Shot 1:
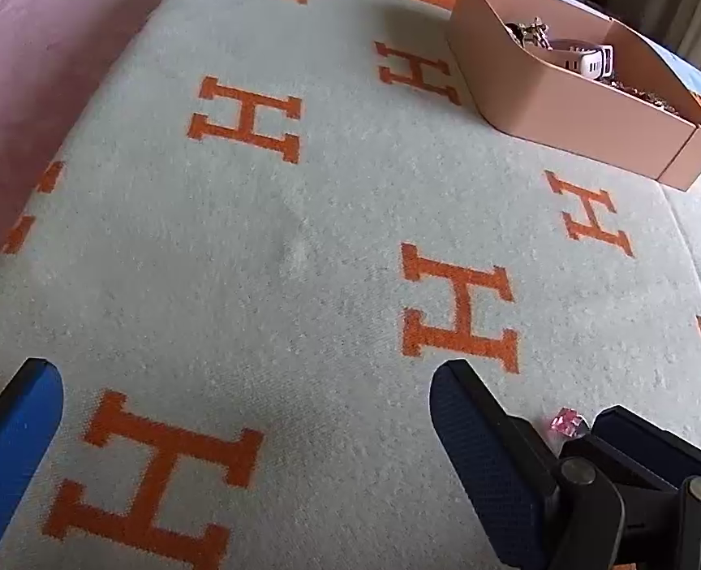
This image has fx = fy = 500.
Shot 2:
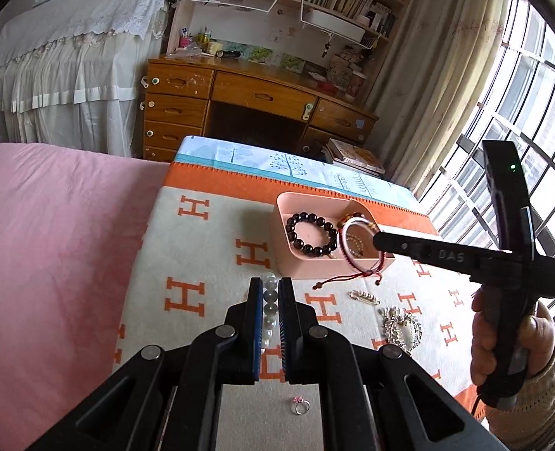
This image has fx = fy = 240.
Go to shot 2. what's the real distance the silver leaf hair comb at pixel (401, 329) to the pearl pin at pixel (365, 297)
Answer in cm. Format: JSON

{"answer_cm": 8.2}

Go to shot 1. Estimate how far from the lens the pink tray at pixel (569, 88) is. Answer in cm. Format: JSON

{"answer_cm": 22.2}

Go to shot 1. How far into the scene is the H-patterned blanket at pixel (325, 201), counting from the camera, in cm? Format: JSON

{"answer_cm": 18.3}

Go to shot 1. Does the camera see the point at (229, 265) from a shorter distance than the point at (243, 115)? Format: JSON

{"answer": true}

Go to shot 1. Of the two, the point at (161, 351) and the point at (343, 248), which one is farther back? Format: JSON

{"answer": "point at (343, 248)"}

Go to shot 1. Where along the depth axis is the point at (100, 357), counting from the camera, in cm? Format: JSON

{"answer_cm": 12.7}

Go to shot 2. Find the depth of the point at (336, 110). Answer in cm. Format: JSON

{"answer_cm": 104.9}

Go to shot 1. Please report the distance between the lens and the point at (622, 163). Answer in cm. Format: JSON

{"answer_cm": 26.7}

